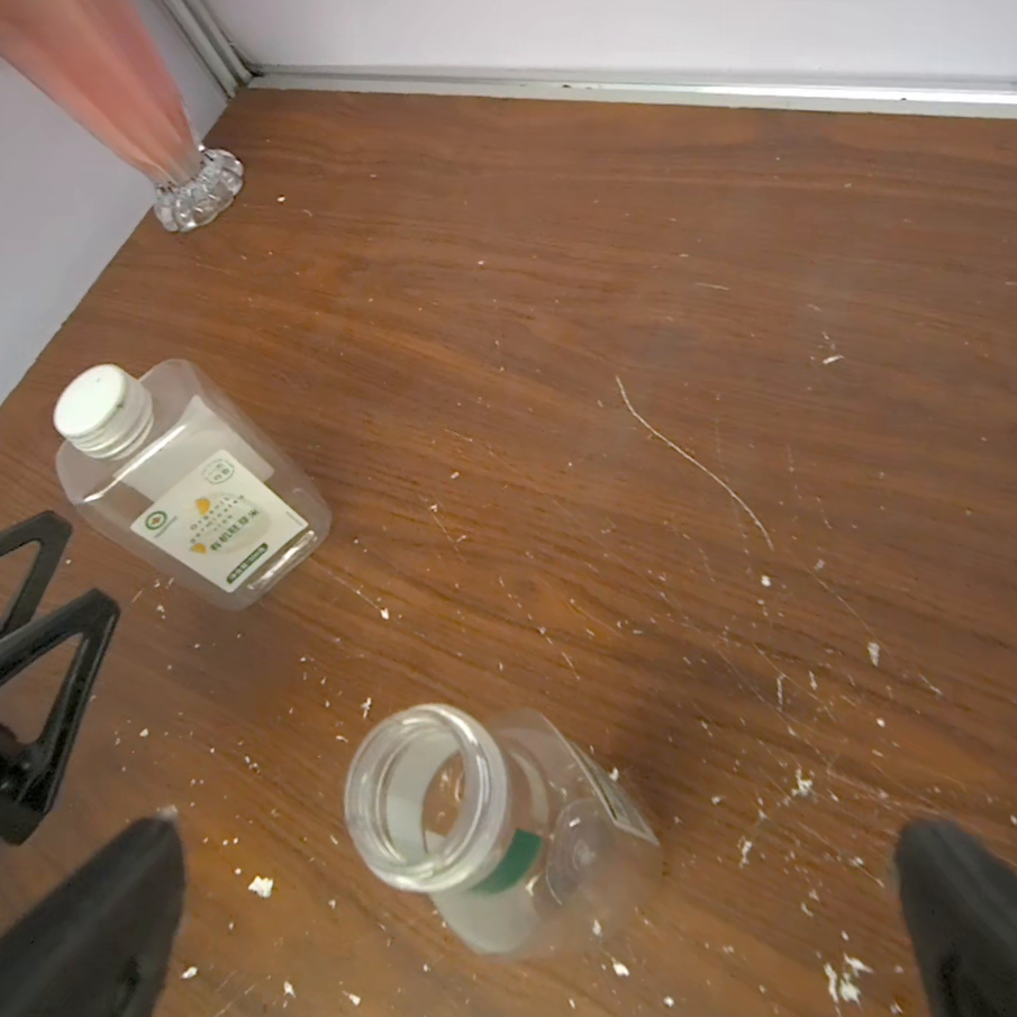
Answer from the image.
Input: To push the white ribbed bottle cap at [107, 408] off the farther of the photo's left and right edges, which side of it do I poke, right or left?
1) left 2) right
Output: 1
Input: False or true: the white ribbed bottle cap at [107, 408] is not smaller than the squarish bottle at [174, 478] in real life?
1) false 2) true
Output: 1
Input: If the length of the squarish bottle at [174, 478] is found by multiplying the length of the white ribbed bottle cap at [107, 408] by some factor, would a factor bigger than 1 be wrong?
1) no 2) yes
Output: 1
